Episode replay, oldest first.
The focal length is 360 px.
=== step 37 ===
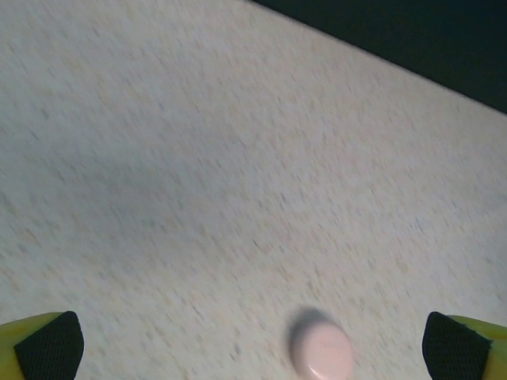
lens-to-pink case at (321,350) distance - 26.5 cm.
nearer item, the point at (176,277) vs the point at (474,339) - The point at (474,339).
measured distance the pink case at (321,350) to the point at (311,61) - 33.9 cm.
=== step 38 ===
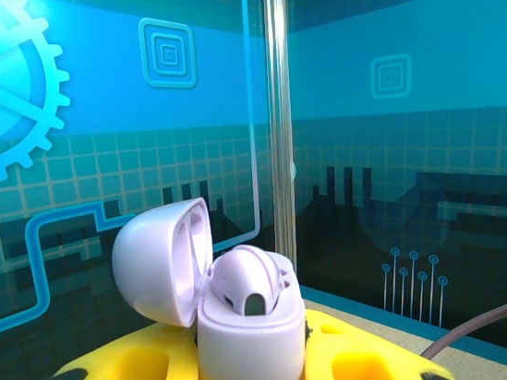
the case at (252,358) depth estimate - 6.0 cm.
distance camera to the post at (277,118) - 84.7 cm.
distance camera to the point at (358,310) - 76.7 cm.
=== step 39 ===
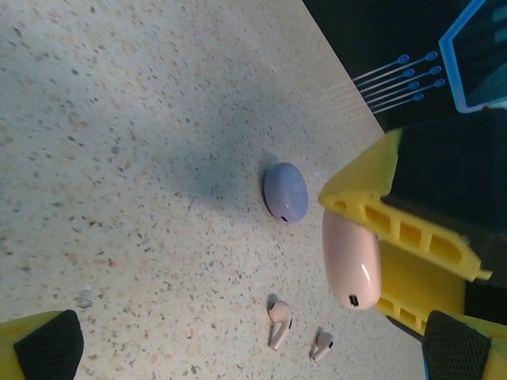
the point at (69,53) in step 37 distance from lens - 31.3 cm.
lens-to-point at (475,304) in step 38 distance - 64.0 cm.
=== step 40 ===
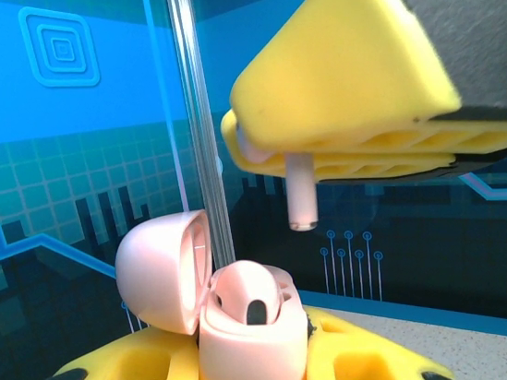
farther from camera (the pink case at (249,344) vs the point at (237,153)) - The point at (237,153).
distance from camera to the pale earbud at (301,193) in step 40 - 7.6 cm.
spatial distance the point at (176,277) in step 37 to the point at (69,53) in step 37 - 21.8 cm.
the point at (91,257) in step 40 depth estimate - 59.9 cm.
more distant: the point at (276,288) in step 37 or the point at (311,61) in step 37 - The point at (311,61) in step 37.
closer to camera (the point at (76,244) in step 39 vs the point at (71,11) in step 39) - The point at (76,244) in step 39.
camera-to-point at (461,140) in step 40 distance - 7.6 cm.
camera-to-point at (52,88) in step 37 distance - 29.1 cm.
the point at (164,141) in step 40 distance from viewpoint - 74.6 cm.
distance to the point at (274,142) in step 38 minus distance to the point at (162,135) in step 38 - 21.0 cm.
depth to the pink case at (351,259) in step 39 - 13.6 cm.
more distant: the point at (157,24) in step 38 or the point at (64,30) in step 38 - The point at (157,24) in step 38.
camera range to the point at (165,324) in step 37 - 24.6 cm.
